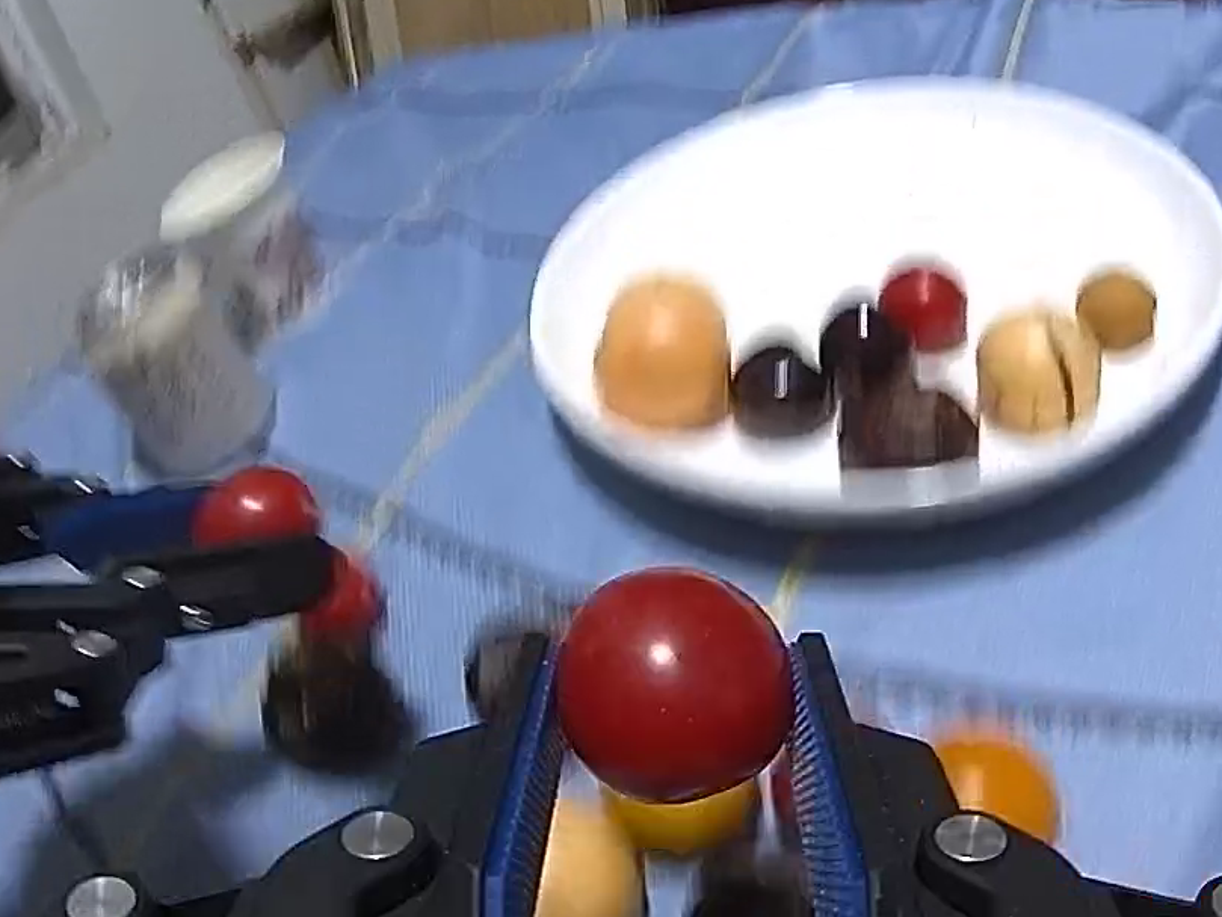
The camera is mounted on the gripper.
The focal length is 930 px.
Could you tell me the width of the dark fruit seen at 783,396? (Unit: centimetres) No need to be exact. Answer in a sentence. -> I'd estimate 3cm.
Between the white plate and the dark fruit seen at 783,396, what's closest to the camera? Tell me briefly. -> Going with the dark fruit.
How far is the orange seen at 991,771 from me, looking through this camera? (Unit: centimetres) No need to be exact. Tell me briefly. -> About 18cm from the camera.
